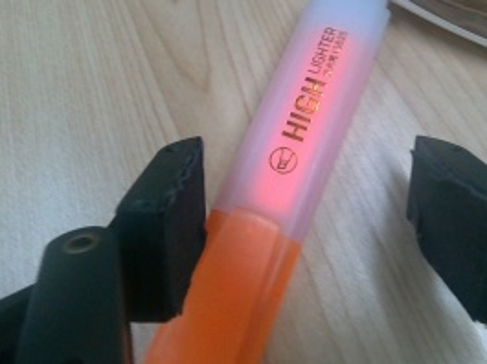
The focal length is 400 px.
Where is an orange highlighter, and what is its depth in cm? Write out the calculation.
Position in the image: (302, 151)
Edge pixels: (233, 165), (317, 203)
Size in the image = √((317 − 233)² + (203 − 165)²) = 92 px
Physical size ≈ 2.4 cm
Distance from the camera = focal length × physical size / size in the image = 400 × 2.4 / 92 = 10.4 cm
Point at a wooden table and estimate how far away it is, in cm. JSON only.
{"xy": [22, 61], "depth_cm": 13.5}
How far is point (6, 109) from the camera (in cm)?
12.7
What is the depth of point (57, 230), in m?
0.110
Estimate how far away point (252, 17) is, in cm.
13.7
